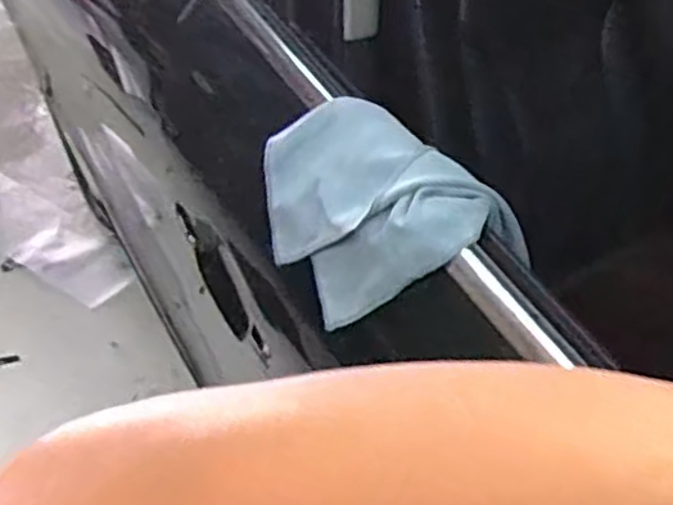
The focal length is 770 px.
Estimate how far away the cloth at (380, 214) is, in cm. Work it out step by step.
Endpoints: (276, 264), (496, 191)
Actual size: about 16.5 cm
Size in the image = sqrt((496 - 276)^2 + (264 - 191)^2) = 232 px
Depth = focal length * actual size / size in the image = 770 * 16.5 / 232 = 54.8 cm
